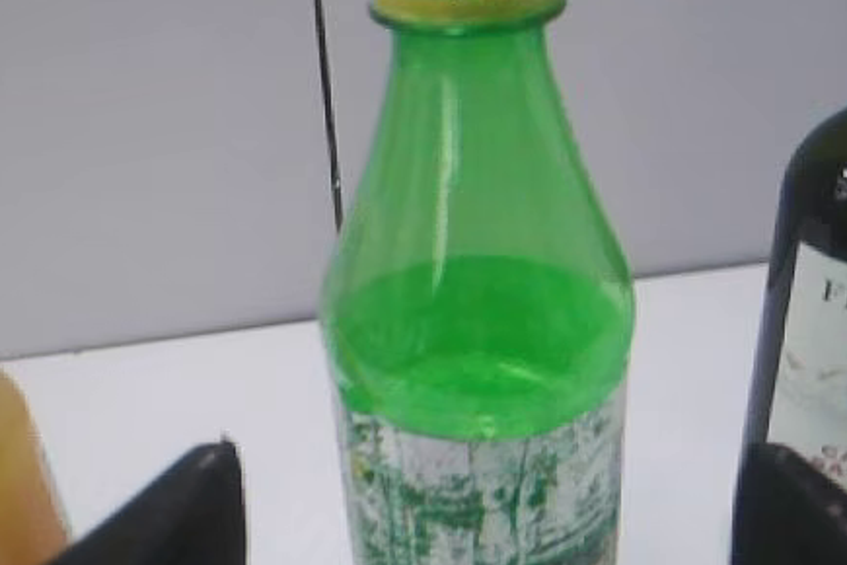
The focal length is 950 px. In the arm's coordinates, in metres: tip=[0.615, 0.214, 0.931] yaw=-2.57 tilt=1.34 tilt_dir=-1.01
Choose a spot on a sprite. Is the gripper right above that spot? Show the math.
Sprite: at (476, 384)
Going straight down, the gripper lands: below the picture
Gap right in the picture ≈ 0.000 m
Gap up in the picture ≈ 0.048 m
Picture right, in the arm's axes = (cos(yaw), sin(yaw)) = (cos(-2.57), sin(-2.57)) = (-0.841, -0.541)
Picture up, in the arm's axes = (-sin(yaw), cos(yaw)) = (0.541, -0.841)
Move = gap right · picture right + gap up · picture up = 0.000 · (-0.841, -0.541) + 0.048 · (0.541, -0.841) = (0.026, -0.040) m
New position = tip + move = (0.615, 0.214) + (0.026, -0.040) = (0.641, 0.174) m
Distance to move = √(0.026² + (-0.040)²) = 0.048 m
Lined up (within 0.02 m)? 0.048 ≥ 0.02, so no
